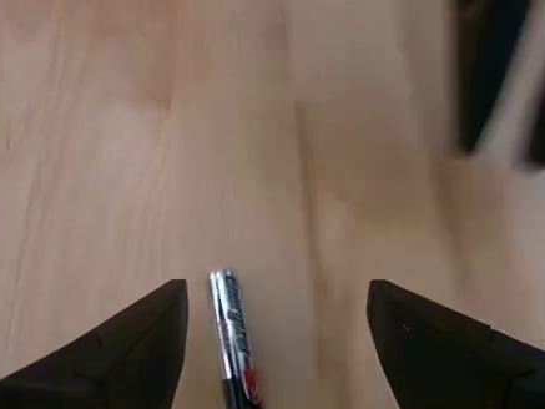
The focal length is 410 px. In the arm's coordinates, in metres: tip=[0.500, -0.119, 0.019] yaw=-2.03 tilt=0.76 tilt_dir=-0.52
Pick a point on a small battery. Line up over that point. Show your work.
Small battery: at (241, 394)
Going straight down, the gripper lands at: (274, 319)
Offset right in the picture ≈ -0.011 m
Offset up in the picture ≈ -0.023 m
Picture right, in the arm's axes = (cos(yaw), sin(yaw)) = (cos(-2.03), sin(-2.03)) = (-0.443, -0.896)
Picture up, in the arm's axes = (-sin(yaw), cos(yaw)) = (0.896, -0.443)
Move = offset right × picture right + offset up × picture up = -0.011 × (-0.443, -0.896) + (-0.023) × (0.896, -0.443) = (-0.016, 0.020) m
New position = tip + move = (0.500, -0.119) + (-0.016, 0.020) = (0.484, -0.099) m
Distance to move = √((-0.016)² + 0.020²) = 0.026 m
Lined up before the move (within 0.02 m)? 0.026 ≥ 0.02, so no
